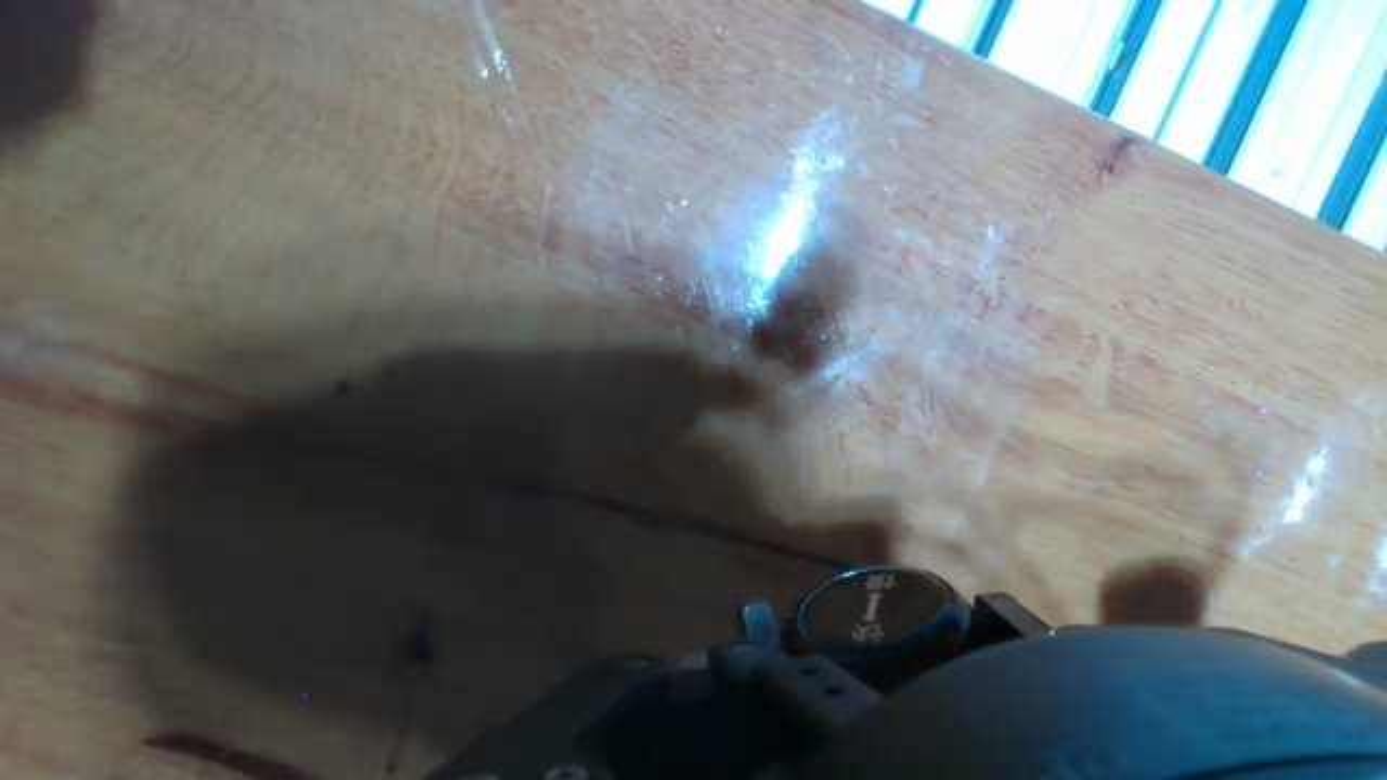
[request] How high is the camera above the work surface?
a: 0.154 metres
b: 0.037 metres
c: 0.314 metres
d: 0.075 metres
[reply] c
